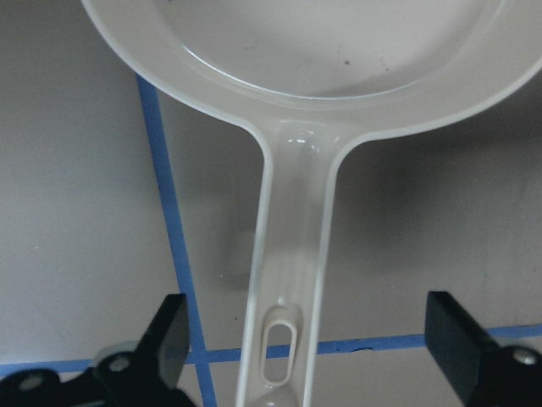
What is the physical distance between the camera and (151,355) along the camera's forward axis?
0.349ft

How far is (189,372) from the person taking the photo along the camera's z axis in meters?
0.274

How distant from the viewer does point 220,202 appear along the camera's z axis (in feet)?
0.780

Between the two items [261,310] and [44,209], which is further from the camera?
[44,209]

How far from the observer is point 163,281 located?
0.834 feet

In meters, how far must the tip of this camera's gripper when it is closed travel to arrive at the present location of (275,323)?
0.024

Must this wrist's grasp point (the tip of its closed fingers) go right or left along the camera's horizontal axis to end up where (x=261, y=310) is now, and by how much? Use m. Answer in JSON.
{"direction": "left", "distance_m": 0.019}

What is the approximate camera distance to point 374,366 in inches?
10.55

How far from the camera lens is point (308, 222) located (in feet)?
0.598

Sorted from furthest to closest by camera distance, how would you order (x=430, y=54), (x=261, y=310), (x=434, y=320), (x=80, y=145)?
(x=80, y=145), (x=430, y=54), (x=261, y=310), (x=434, y=320)

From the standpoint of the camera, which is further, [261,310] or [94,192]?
[94,192]

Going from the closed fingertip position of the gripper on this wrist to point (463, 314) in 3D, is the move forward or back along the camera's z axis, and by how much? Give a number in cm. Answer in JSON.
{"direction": "back", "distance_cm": 3.6}

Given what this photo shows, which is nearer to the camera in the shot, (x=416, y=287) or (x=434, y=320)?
(x=434, y=320)

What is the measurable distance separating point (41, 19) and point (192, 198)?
125mm

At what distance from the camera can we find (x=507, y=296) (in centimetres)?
25.0

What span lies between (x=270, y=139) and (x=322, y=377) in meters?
0.177

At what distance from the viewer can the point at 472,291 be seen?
249 millimetres

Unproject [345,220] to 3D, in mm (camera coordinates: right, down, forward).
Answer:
(41, 11, 239)

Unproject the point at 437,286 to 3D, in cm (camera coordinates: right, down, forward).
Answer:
(10.1, 5.3, 24.9)

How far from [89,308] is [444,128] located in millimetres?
248

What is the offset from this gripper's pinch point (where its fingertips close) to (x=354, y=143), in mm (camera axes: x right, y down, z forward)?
(25, -67, 31)

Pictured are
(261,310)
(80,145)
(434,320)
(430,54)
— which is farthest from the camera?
(80,145)

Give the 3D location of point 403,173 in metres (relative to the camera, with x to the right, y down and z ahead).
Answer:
(0.073, -0.017, 0.229)

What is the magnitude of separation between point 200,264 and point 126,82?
0.379ft

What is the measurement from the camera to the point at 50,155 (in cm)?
23.3

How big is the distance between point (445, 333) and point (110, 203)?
0.646 feet

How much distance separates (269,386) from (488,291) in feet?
0.512
